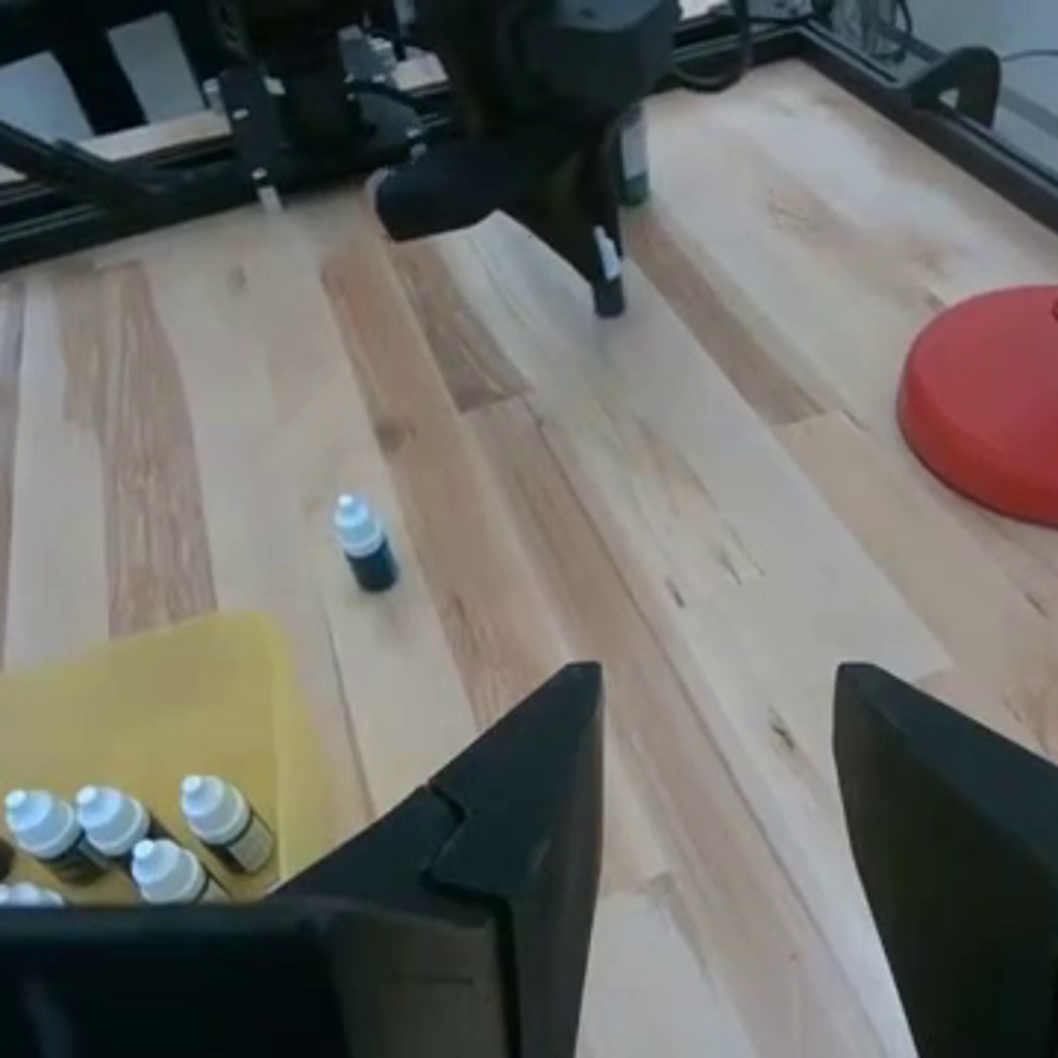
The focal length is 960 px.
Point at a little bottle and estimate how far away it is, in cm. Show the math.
Pixel: (224, 821)
Edge pixels: (187, 776), (260, 864)
Span in pixels = √((260 − 187)² + (864 − 776)²) = 114 px
True span ≈ 3.9 cm
Distance = focal length × true span / span in pixels = 960 × 3.9 / 114 = 32.8 cm
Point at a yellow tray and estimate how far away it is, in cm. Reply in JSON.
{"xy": [166, 706], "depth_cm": 35.0}
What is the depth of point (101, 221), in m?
0.64
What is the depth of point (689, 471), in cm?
44.5
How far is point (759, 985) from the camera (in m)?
0.29
